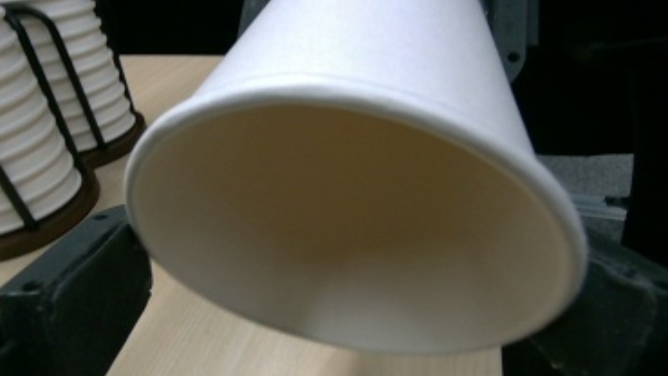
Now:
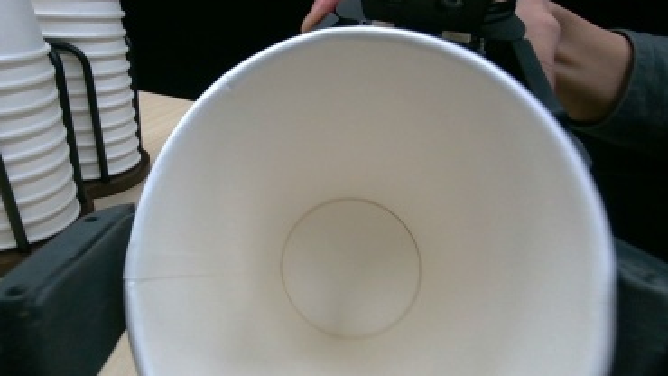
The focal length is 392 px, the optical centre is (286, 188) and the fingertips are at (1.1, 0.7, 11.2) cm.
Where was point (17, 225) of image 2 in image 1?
[18, 204]
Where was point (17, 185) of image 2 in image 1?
[7, 163]
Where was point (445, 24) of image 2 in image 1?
out of view
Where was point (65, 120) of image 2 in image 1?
[44, 89]
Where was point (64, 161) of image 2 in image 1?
[51, 132]
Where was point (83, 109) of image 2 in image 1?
[61, 76]
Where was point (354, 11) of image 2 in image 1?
out of view
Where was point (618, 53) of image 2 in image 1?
out of view
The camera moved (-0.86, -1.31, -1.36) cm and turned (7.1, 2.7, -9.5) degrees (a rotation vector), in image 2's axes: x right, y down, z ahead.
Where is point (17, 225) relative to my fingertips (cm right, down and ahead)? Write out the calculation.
Same point in image 1: (18, 204)
Lens distortion: small
With the camera's turn undone = (18, 204) rotated by (-7.1, -2.7, 9.5) degrees = (-15, 206)
Disparity in x = -15 − 17 = -32 px
Pixels from centre = -15 − 286 = -301 px
Depth = (focal length × move right − pixels from centre × move ahead) / disparity = (392 × (-0.86) − (-301) × (-1.36)) / (-32) = (-337.12 − 409.36) / (-32) = -746.48 / (-32) = 23.3 cm
Right of the camera ≈ -16.2 cm
Down from the camera ≈ 2.2 cm
From the fingertips = (right, down, depth) − fingertips = (-16.2, 2.2, 23.3) − (1.1, 0.7, 11.2) = (-17.3, 1.5, 12.1) cm
Would the fingertips close on that exact spot? no
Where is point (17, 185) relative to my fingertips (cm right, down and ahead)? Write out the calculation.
Same point in image 1: (7, 163)
Lens distortion: small
With the camera's turn undone = (7, 163) rotated by (-7.1, -2.7, 9.5) degrees = (-15, 163)
Disparity in x = -15 − 17 = -32 px
Pixels from centre = -15 − 286 = -301 px
Depth = (focal length × move right − pixels from centre × move ahead) / disparity = (392 × (-0.86) − (-301) × (-1.36)) / (-32) = (-337.12 − 409.36) / (-32) = -746.48 / (-32) = 23.3 cm
Right of the camera ≈ -16.2 cm
Down from the camera ≈ -0.2 cm
From the fingertips = (right, down, depth) − fingertips = (-16.2, -0.2, 23.3) − (1.1, 0.7, 11.2) = (-17.3, -0.9, 12.1) cm
Would the fingertips close on that exact spot? no
